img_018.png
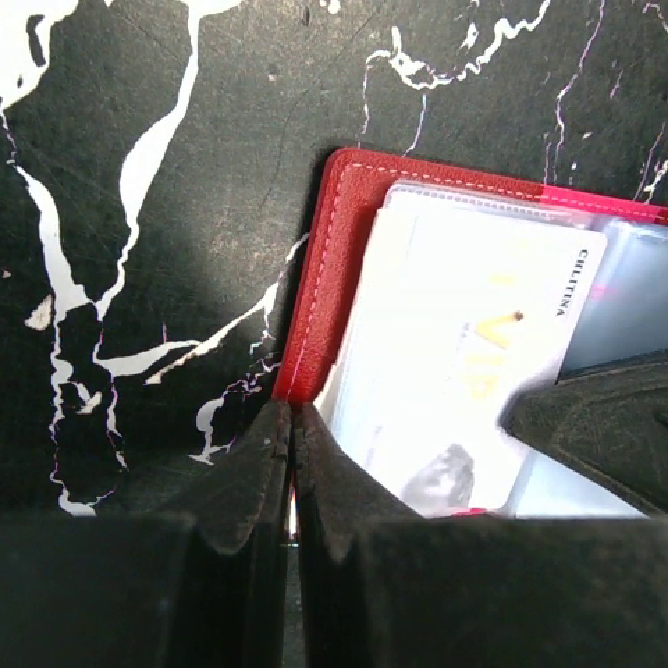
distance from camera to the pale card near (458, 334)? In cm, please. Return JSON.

{"result_cm": 14.9}

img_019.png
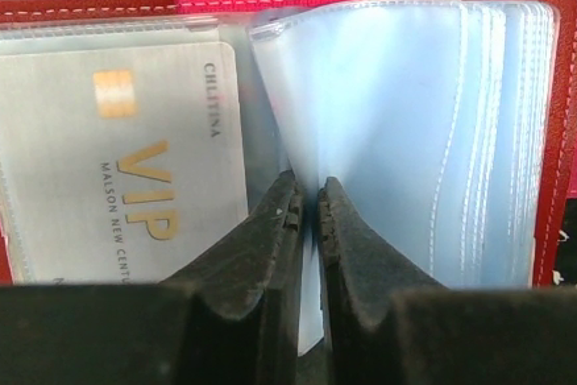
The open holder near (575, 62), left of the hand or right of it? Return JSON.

{"result": "right"}

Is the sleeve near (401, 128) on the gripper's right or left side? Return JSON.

{"result": "right"}

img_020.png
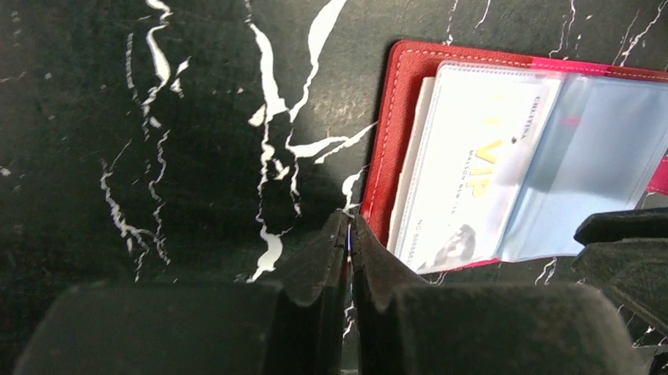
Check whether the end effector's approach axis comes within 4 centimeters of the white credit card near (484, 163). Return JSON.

{"result": false}

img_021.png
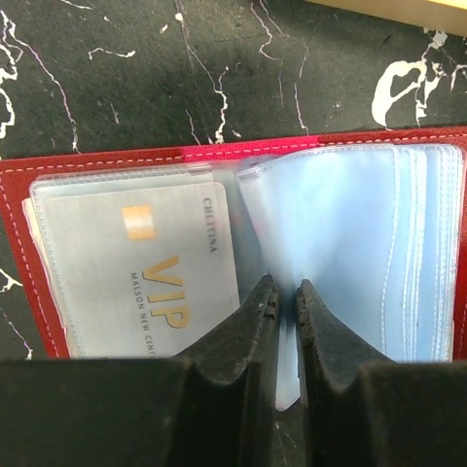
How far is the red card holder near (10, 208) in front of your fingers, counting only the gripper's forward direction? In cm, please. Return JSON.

{"result_cm": 1.0}

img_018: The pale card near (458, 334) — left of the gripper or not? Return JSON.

{"result": false}

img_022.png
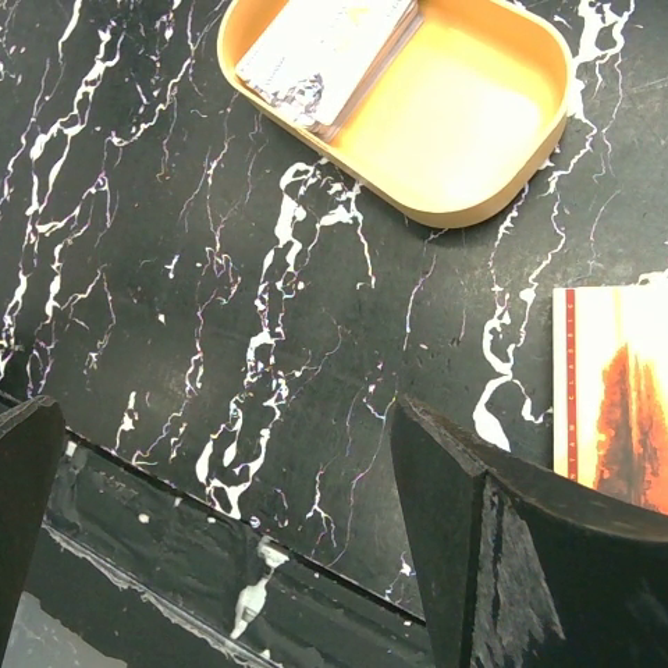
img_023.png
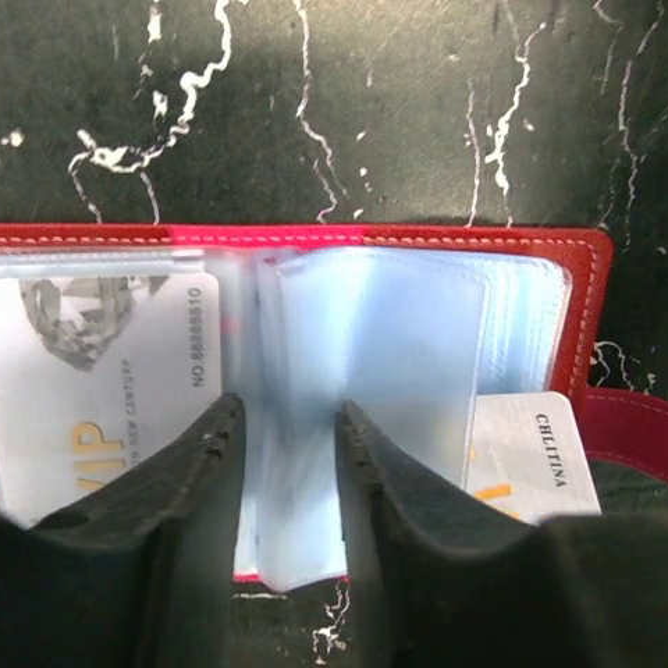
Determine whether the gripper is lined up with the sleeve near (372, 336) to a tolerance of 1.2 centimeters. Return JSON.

{"result": false}

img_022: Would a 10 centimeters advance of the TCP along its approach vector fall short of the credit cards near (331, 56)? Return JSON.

{"result": true}

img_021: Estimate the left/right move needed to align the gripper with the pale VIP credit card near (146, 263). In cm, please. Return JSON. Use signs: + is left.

{"left_cm": 4.5}

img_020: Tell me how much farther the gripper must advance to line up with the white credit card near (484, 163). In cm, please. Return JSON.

{"result_cm": 1.7}

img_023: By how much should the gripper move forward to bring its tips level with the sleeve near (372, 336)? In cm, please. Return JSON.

{"result_cm": 0.7}

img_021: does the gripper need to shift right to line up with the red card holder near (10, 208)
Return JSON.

{"result": false}

